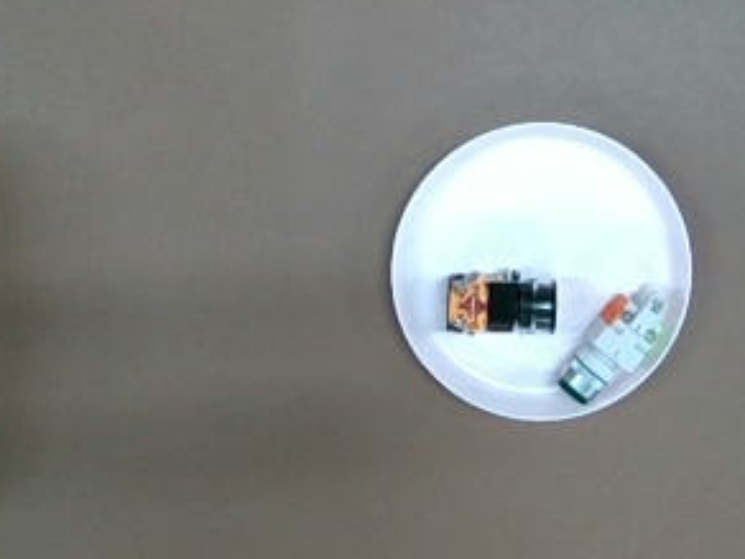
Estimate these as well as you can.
- Does the plate at (x=544, y=200) fit in 0.1 m of space side to side?
= No
- Let me know the depth of the plate at (x=544, y=200). I need it in metres.
= 0.619
